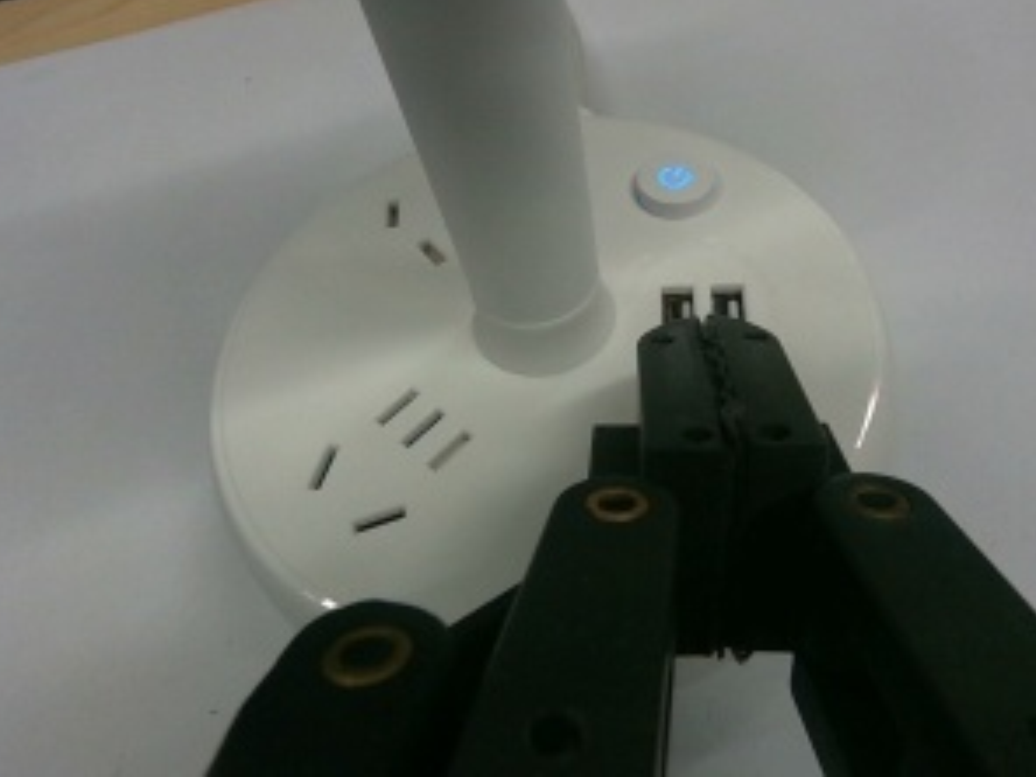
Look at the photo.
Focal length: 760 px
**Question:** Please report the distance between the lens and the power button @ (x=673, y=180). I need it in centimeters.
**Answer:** About 14.6 centimeters from the camera.

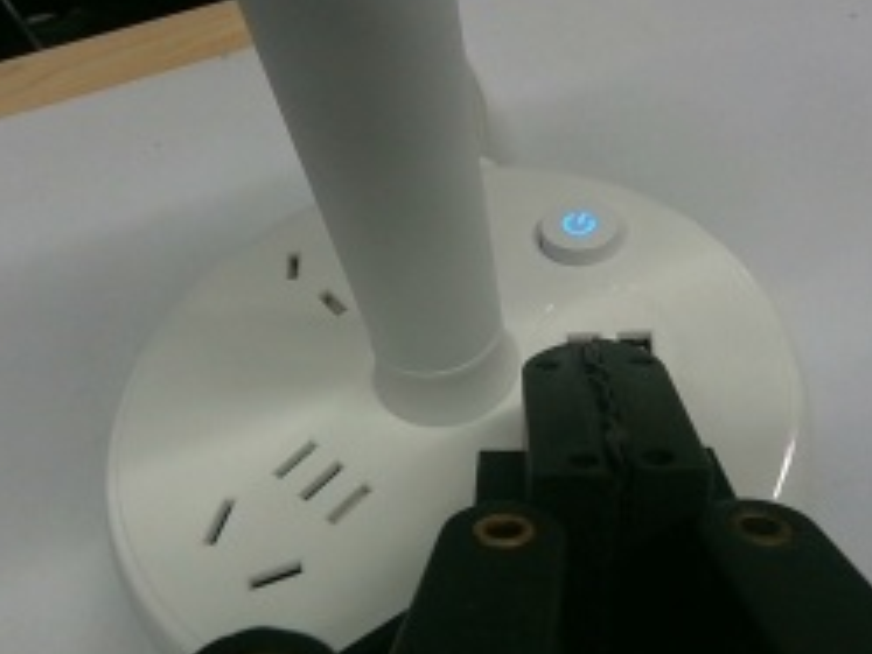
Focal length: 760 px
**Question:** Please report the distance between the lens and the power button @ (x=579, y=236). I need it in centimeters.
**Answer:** About 14.2 centimeters from the camera.

